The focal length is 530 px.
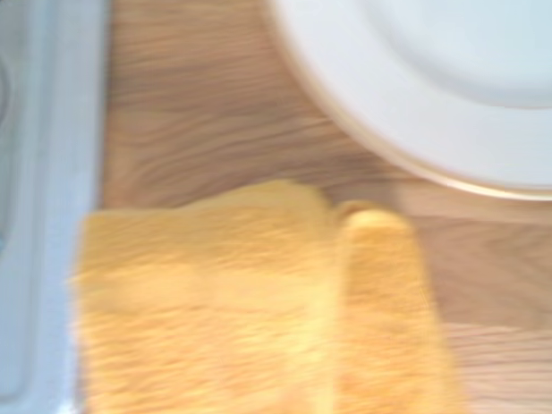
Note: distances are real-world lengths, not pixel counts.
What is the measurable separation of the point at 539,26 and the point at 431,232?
0.385 feet

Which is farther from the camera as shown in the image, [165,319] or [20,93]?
[20,93]

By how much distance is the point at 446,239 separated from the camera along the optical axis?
26.5cm

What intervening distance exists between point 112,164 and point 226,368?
131 mm

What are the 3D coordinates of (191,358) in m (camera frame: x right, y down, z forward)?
(-0.031, 0.055, 0.196)

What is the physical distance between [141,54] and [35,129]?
6.6 cm

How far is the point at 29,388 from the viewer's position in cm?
25.9

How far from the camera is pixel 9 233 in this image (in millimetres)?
269

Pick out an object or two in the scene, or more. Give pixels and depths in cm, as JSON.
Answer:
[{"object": "yellow cloth", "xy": [249, 306], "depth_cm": 20.4}, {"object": "white plate", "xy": [418, 91], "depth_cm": 26.4}]

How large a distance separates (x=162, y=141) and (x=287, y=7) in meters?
0.093

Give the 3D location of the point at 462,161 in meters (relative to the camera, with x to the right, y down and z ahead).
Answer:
(0.090, -0.022, 0.260)

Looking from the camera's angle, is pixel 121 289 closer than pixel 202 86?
Yes

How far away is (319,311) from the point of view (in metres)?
0.215

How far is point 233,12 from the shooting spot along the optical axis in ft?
0.931

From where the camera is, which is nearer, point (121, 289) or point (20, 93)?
point (121, 289)

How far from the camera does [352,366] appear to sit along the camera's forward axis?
0.757 feet

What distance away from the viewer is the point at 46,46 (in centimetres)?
28.1

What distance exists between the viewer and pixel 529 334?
0.871ft
